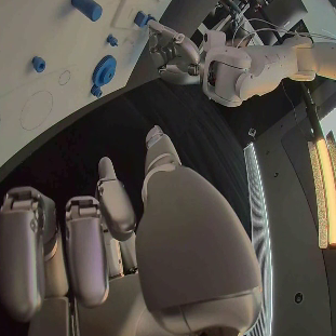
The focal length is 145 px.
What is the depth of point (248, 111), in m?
2.077
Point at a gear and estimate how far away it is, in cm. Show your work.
Position in the image: (104, 70)
Edge pixels: (91, 92), (114, 57)
Apparent size = sqrt((114 - 91)^2 + (92 - 57)^2) = 42 px
Actual size: about 7.7 cm
Depth = focal length * actual size / apparent size = 145 * 7.7 / 42 = 26.6 cm
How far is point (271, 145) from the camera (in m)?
1.760
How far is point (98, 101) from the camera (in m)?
0.361
